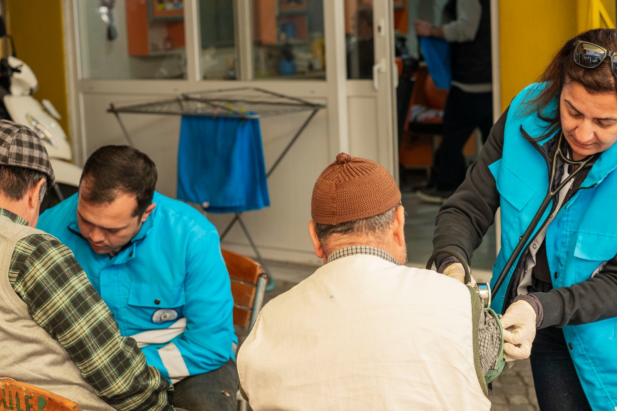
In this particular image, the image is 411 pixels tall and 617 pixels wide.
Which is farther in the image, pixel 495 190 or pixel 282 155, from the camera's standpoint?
pixel 282 155

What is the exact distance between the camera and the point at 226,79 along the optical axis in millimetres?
6886

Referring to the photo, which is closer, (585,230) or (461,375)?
(461,375)

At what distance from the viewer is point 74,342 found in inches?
93.8

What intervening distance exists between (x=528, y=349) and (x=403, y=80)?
721 centimetres

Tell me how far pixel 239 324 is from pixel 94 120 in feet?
15.2

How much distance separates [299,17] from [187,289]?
379 centimetres

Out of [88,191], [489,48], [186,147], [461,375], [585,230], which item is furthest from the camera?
[489,48]

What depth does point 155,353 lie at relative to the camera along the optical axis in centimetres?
305

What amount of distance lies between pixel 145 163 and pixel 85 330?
0.68m

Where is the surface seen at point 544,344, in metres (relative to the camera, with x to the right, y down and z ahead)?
(0.55, 0.32, 2.43)

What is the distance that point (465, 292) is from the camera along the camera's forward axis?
73.4 inches

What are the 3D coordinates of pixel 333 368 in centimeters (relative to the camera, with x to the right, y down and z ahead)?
(4, 28, 180)

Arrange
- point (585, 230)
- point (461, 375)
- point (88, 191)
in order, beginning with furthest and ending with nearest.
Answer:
point (88, 191) > point (585, 230) > point (461, 375)

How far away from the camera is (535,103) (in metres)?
2.39

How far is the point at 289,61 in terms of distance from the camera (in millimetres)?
6620

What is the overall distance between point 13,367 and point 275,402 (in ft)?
2.57

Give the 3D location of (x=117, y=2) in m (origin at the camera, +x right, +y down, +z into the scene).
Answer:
(-1.34, -1.43, 7.52)

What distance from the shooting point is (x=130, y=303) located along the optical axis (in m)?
3.05

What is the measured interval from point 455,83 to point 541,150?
5.59 metres

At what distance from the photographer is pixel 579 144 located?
223 cm

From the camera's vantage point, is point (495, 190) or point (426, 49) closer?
point (495, 190)

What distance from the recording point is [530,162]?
7.74ft
